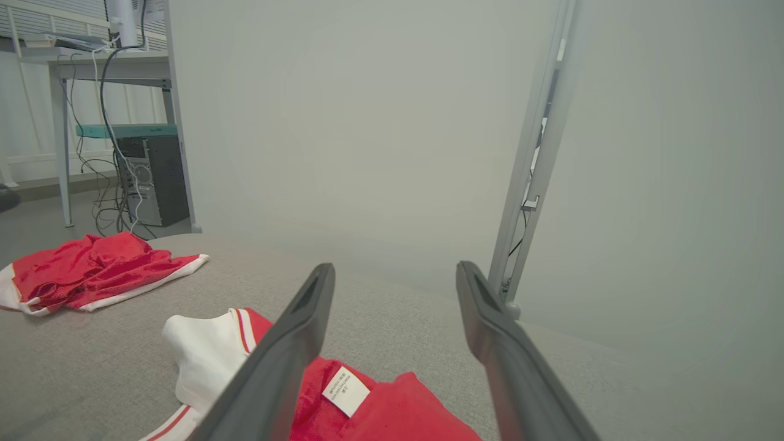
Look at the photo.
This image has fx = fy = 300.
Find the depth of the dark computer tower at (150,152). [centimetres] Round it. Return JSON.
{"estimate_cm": 129}
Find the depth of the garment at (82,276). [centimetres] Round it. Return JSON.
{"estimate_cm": 35}
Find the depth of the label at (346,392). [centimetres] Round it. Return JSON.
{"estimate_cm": 22}
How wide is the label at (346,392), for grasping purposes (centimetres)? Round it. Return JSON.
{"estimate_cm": 3}
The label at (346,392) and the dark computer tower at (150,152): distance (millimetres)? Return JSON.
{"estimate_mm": 1566}
